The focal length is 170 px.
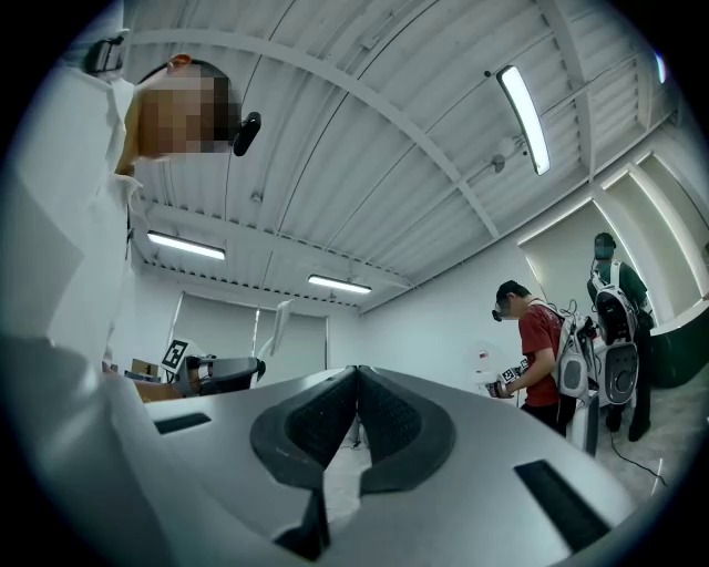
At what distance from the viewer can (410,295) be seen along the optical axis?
362.5 cm

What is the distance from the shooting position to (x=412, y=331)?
3.336 meters

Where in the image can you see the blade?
(280, 329)

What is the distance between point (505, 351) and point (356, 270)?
264.2cm

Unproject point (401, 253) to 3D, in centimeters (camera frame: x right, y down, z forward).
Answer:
(72.9, -51.9, 272.9)

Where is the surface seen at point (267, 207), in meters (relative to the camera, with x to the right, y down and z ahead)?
(-1.066, -0.899, 1.726)

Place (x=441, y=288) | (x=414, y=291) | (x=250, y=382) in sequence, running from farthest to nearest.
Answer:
(x=414, y=291), (x=441, y=288), (x=250, y=382)

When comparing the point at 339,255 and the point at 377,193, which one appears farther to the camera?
the point at 339,255

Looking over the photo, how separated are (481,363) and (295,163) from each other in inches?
130.88

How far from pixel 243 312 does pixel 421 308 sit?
3926 mm

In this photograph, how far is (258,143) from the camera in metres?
1.082

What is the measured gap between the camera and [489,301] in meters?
2.243

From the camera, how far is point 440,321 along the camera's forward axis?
2881mm

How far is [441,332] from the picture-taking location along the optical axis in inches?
110.58

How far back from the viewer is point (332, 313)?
14.676 feet

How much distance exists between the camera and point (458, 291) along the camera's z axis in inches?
107.42

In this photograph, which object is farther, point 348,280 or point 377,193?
point 348,280

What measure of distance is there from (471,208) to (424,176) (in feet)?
2.942
